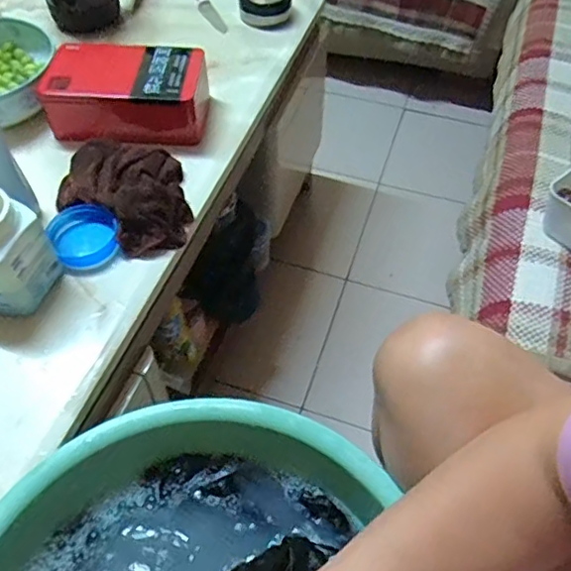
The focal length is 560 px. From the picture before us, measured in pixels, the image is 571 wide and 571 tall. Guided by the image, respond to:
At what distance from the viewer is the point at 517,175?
0.831 metres

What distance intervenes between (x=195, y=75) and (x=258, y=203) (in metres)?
0.313

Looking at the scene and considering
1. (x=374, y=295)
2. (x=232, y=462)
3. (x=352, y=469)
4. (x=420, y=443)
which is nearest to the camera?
(x=420, y=443)

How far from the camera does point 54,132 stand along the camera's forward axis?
0.754 metres

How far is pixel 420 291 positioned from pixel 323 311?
210mm

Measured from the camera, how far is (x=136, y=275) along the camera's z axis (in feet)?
2.086

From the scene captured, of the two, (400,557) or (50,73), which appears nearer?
(400,557)

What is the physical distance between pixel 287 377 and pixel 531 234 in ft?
1.647

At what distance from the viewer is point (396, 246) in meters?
1.227

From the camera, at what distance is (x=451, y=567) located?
344mm

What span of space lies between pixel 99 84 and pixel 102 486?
491 millimetres

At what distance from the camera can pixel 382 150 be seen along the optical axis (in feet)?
4.830

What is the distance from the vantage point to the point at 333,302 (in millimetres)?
1161

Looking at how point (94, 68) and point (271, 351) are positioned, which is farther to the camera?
point (271, 351)

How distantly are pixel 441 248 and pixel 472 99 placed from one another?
572mm

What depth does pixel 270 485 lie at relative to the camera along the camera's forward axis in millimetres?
535

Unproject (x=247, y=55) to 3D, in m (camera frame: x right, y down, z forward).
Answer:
(-0.060, -0.363, 0.887)

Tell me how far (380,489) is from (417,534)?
123 millimetres

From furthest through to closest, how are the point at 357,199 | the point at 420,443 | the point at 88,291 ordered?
the point at 357,199
the point at 88,291
the point at 420,443

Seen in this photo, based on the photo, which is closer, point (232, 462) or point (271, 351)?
point (232, 462)

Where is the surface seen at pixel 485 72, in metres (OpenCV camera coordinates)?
(0.512, -0.545, 1.445)

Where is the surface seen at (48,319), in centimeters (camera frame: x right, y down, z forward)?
(-25.2, 3.6, 59.7)

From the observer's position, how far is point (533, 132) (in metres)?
0.891
